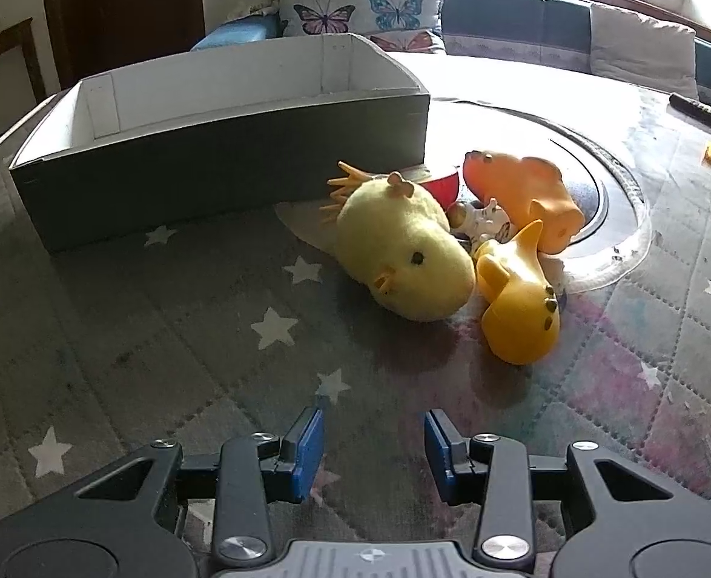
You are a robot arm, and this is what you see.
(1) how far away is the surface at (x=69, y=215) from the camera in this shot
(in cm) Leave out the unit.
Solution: 24.8
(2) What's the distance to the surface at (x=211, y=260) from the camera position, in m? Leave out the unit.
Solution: 0.256
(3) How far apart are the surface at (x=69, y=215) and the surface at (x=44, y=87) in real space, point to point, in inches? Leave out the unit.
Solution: 93.6
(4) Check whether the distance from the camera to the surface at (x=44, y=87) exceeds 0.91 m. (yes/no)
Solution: yes
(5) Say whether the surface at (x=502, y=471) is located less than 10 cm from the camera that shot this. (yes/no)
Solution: yes
